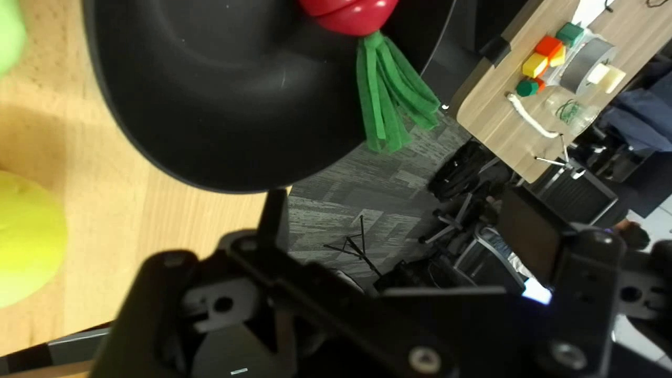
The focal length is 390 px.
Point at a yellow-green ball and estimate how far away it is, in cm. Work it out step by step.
Location: (33, 232)
Opposite edges: (33, 182), (33, 292)
Span in pixels = 292 - 182 = 110 px
Actual span ≈ 5.0 cm
Distance = focal length * actual span / span in pixels = 390 * 5.0 / 110 = 17.7 cm
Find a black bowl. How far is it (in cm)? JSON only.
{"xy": [224, 74], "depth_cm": 21.6}
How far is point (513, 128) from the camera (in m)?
1.070
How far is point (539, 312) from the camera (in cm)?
7.7
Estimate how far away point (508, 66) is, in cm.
80.7
